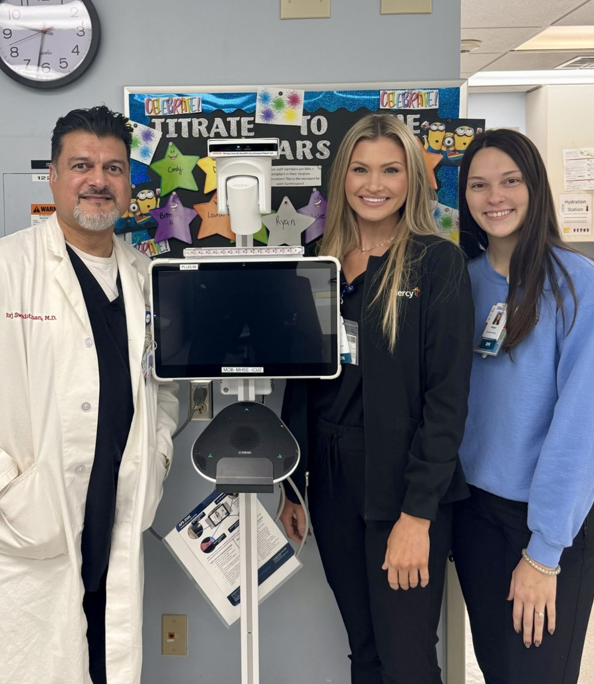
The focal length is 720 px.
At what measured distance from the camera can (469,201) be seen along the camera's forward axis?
1.65m

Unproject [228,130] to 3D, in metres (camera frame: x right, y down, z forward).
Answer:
(-0.19, -0.58, 1.98)

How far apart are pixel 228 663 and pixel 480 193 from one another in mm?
1485

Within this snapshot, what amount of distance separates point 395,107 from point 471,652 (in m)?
2.06

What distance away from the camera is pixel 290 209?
2002mm

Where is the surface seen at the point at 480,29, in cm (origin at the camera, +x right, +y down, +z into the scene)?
(115, -196, 464)

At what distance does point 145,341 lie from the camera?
1594mm

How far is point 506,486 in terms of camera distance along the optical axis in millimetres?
1518

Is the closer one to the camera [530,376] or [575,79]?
[530,376]

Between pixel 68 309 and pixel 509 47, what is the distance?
4.59 meters

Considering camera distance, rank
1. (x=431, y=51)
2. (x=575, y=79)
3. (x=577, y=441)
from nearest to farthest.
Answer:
(x=577, y=441) < (x=431, y=51) < (x=575, y=79)

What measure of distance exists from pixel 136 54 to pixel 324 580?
1.56 m

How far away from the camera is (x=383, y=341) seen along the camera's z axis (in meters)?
1.53

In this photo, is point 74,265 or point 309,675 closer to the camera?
point 74,265

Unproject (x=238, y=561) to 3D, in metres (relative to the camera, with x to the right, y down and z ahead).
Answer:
(-0.13, 0.50, 1.64)

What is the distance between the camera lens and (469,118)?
2141 millimetres

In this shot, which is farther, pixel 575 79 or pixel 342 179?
pixel 575 79

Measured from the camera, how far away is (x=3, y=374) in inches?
58.4

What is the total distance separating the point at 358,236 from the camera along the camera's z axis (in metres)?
1.68

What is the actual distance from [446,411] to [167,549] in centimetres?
97

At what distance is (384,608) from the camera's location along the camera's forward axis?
157cm

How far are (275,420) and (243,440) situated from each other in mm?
86

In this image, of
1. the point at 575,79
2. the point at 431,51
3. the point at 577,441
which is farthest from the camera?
the point at 575,79
